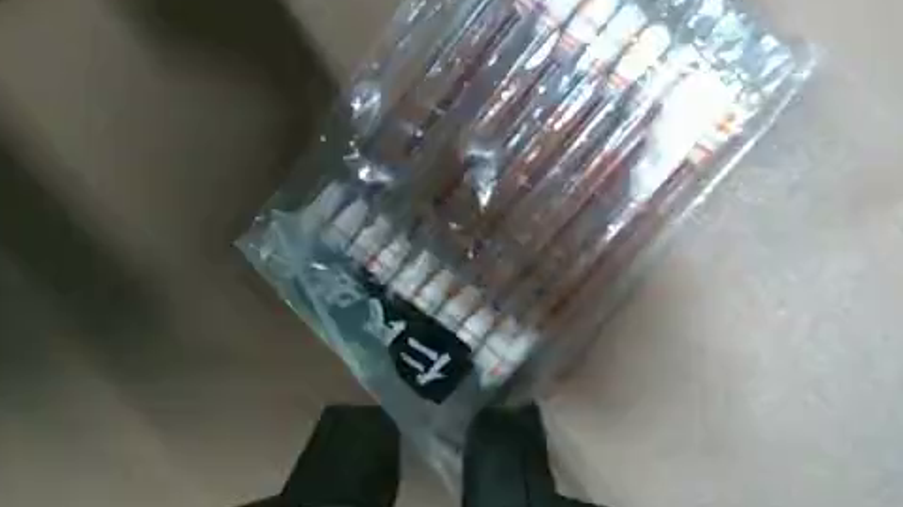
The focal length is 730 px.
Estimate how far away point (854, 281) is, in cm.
15.4
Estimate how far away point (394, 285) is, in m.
0.162
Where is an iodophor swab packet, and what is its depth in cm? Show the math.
Location: (526, 153)
Edges: (374, 51), (631, 270)
Apparent size = sqrt((631 - 374)^2 + (270 - 51)^2) = 338 px
Physical size: about 7.2 cm
Depth = focal length * physical size / apparent size = 730 * 7.2 / 338 = 15.6 cm
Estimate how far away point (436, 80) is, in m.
0.152
